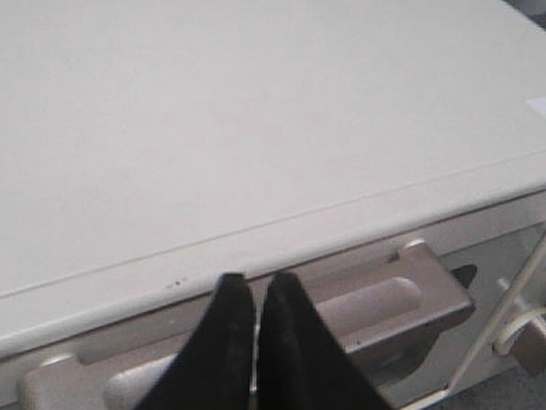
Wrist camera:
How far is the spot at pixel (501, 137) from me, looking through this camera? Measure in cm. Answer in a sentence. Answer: Judging by eye, the spot at pixel (501, 137) is 25.9 centimetres from the camera.
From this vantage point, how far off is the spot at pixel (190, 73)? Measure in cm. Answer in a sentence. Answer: The depth at the spot at pixel (190, 73) is 24.9 centimetres.
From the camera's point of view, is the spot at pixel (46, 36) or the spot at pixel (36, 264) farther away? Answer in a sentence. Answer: Ranking the spot at pixel (36, 264) and the spot at pixel (46, 36) by depth, the farther comes out as the spot at pixel (46, 36).
